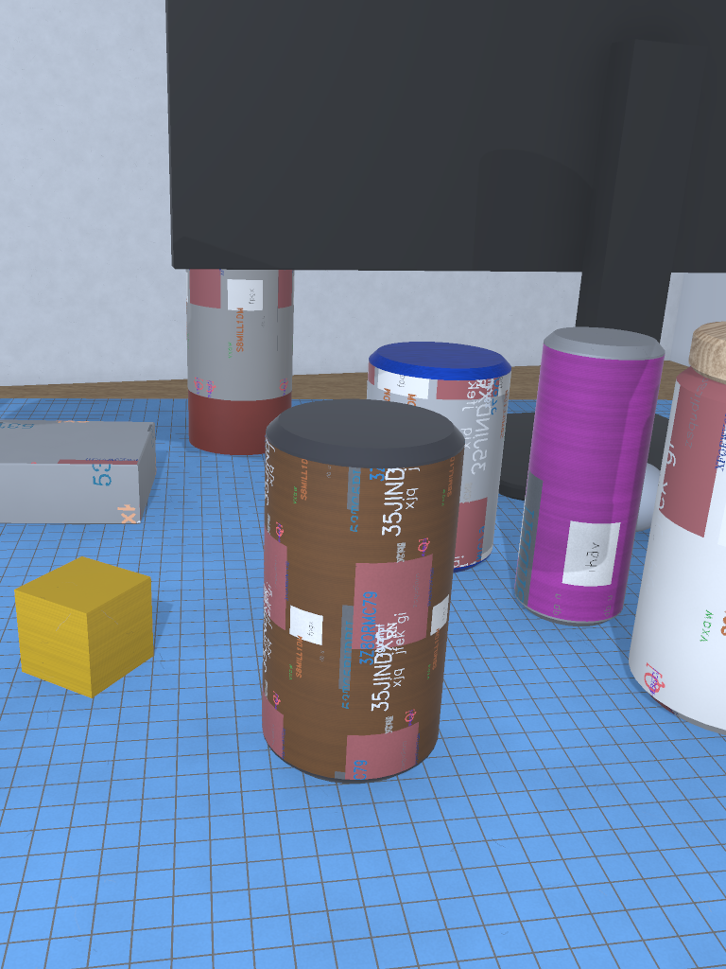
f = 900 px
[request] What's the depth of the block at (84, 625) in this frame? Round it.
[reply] About 34 cm.
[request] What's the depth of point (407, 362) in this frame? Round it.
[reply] About 44 cm.
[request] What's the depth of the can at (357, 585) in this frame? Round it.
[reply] About 28 cm.
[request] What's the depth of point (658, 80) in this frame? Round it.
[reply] About 57 cm.
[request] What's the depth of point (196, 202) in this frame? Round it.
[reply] About 52 cm.
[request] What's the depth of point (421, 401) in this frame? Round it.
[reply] About 44 cm.
